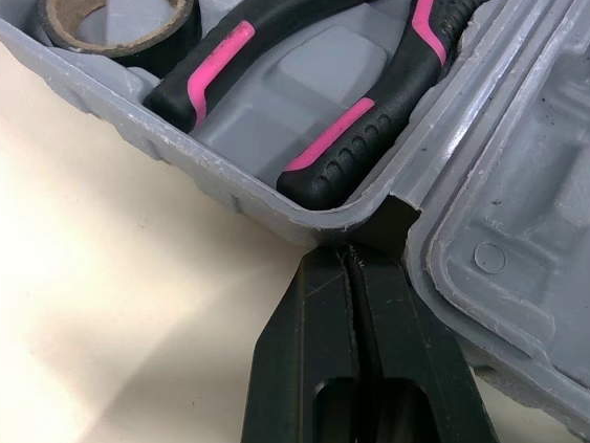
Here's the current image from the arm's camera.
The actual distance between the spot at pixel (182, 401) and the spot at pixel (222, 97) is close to 3 inches.
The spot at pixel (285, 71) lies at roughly 5 inches from the camera.
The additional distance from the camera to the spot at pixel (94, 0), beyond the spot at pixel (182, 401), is 1 inch.
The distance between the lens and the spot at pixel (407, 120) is 4 inches.
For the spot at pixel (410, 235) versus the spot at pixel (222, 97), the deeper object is the spot at pixel (222, 97).
